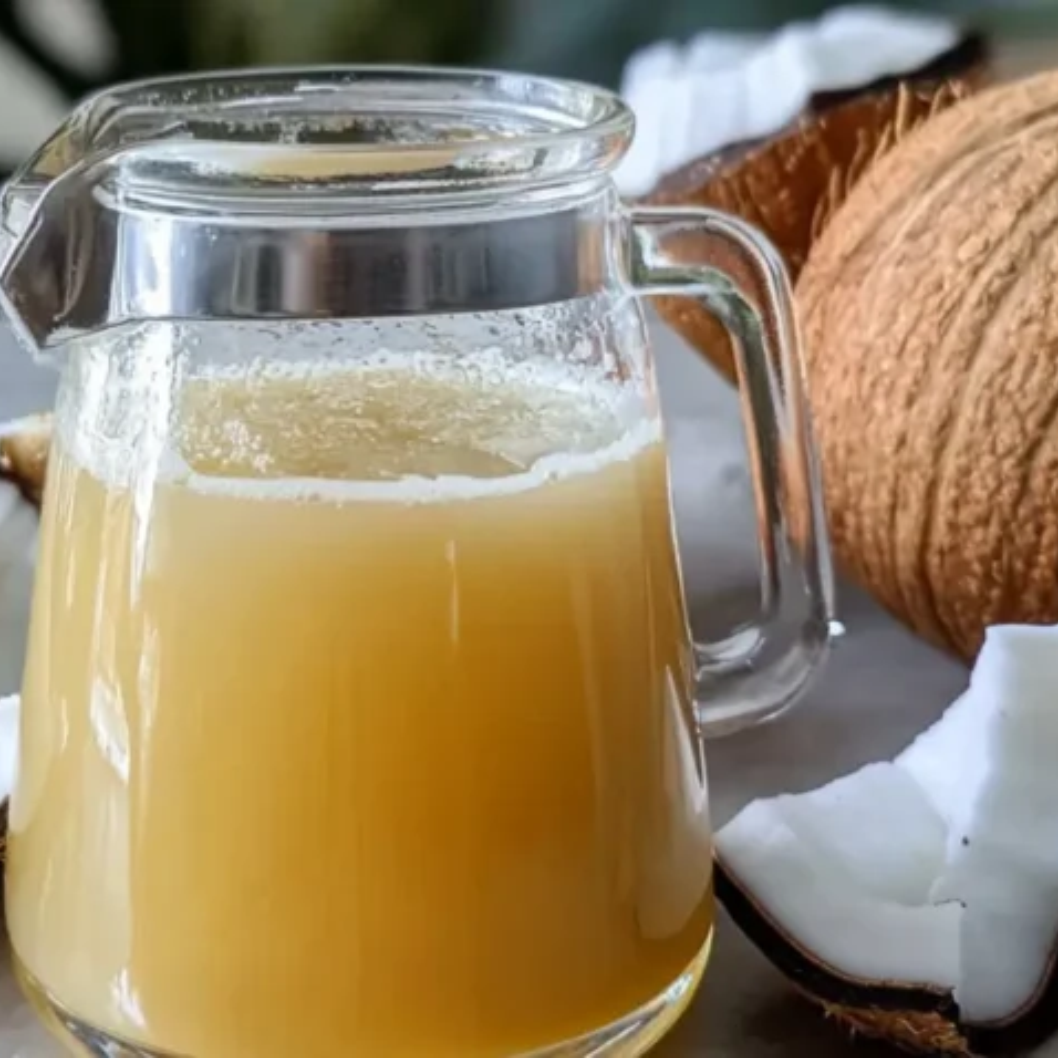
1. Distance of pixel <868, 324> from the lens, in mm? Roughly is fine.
560
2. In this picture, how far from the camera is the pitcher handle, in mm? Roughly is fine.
484
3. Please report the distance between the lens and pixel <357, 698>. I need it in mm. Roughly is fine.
418
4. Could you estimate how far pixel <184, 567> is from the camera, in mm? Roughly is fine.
422
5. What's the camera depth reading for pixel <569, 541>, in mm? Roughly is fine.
427
